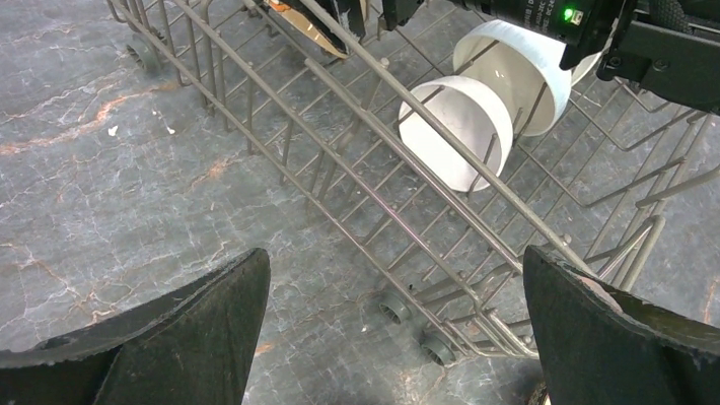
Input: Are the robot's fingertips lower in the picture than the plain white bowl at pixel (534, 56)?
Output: Yes.
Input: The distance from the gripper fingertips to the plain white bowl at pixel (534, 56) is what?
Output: Approx. 284 mm.
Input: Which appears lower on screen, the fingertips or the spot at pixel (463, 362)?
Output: The spot at pixel (463, 362).
